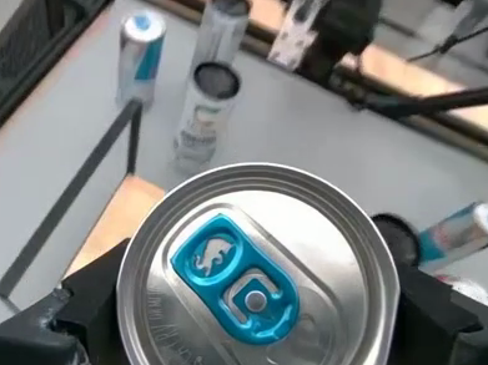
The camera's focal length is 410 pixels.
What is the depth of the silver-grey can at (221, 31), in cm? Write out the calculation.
True size ≈ 5.6 cm
Endpoints: (199, 26), (242, 36)
Size in pixels = √((242 − 199)² + (36 − 26)²) = 44 px
Distance = focal length × true size ÷ size in pixels = 410 × 5.6 ÷ 44 = 52.2 cm
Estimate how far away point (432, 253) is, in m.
0.51
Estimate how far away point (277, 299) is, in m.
0.07
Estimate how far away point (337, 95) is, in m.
0.67
